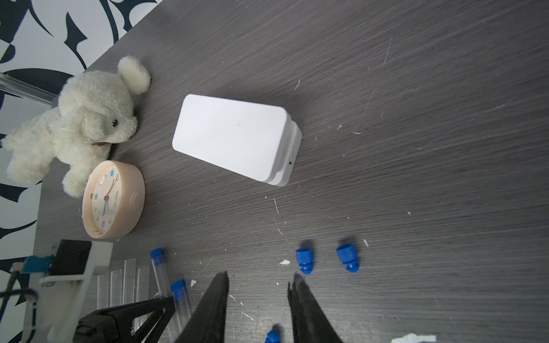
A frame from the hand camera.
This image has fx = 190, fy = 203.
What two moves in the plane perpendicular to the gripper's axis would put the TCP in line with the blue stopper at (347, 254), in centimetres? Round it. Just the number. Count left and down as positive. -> [-7, 5]
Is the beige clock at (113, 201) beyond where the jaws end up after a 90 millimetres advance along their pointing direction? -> Yes
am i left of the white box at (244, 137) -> No
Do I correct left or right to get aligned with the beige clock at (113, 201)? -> left
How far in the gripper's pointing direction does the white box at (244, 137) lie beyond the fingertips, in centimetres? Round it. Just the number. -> 12
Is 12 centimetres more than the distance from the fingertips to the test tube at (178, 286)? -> No
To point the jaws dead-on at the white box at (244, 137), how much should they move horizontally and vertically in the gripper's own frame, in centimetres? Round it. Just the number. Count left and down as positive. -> [2, -3]
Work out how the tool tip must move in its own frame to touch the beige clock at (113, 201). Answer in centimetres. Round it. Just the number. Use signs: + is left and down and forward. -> [25, 9, 19]
